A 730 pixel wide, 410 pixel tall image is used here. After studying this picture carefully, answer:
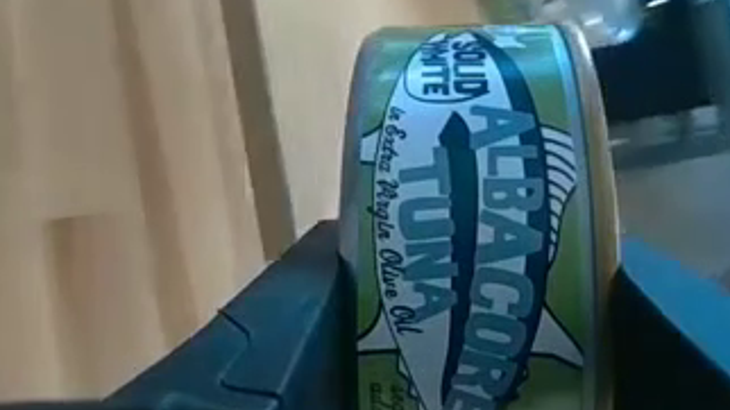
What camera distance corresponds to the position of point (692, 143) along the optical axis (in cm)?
285.4

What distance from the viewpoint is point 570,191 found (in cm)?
8.3

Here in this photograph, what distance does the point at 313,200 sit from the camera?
0.591ft

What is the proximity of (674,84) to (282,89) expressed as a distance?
2.78m

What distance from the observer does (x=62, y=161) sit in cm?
28.7

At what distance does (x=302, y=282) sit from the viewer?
8.4cm

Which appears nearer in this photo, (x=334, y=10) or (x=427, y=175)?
(x=427, y=175)

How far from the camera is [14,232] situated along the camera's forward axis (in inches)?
10.67

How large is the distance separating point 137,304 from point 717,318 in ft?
0.87

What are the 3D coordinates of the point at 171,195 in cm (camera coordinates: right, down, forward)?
(-8.3, -0.5, 32.3)

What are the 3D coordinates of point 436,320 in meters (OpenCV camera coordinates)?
(0.008, 0.013, 0.083)

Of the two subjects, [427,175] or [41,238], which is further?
[41,238]

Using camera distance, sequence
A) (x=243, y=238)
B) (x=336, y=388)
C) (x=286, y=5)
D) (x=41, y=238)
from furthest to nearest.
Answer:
(x=243, y=238), (x=41, y=238), (x=286, y=5), (x=336, y=388)

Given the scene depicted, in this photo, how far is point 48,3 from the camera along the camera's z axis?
0.946ft

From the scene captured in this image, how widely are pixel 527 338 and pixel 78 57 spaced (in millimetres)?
263

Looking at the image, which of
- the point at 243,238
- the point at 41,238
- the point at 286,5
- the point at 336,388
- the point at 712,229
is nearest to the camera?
the point at 336,388

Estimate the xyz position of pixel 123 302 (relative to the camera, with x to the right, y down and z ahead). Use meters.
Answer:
(-0.095, 0.038, 0.301)

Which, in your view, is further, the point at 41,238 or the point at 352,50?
the point at 41,238

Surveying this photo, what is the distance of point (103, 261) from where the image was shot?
29.6cm

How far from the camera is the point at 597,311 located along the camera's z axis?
3.26 inches

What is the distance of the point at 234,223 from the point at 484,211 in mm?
276

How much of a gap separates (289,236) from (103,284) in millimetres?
148
